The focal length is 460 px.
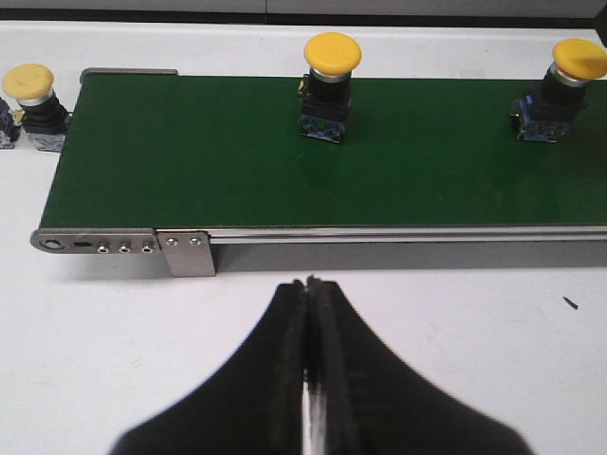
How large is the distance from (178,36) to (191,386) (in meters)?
0.38

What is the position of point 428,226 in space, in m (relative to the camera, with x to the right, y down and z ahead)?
(0.087, 0.014, 0.326)

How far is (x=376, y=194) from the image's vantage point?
13.28 inches

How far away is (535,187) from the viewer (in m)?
0.35

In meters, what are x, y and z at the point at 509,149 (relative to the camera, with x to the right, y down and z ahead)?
(0.161, -0.045, 0.367)

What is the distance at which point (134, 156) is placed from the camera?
344 mm

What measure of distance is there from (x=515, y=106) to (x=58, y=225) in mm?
347

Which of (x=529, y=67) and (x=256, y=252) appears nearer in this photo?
(x=256, y=252)

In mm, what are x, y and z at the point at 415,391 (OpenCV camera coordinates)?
(17, 28, 70)

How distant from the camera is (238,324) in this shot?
35.3 centimetres

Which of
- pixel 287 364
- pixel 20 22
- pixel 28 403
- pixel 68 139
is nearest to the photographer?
pixel 287 364

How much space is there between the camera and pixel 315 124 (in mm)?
351

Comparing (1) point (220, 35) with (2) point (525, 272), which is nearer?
(2) point (525, 272)

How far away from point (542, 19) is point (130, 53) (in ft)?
1.61

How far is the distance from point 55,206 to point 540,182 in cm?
34.7

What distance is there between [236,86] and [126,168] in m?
0.11

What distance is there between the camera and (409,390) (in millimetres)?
71

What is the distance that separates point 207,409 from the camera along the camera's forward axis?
0.212 ft

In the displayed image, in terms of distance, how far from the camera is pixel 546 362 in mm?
351

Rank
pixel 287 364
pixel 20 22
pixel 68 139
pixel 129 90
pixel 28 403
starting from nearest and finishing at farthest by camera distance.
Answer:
pixel 287 364 → pixel 28 403 → pixel 68 139 → pixel 129 90 → pixel 20 22

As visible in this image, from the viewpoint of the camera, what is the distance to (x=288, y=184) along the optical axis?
33.9 centimetres

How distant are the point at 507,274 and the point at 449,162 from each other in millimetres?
113
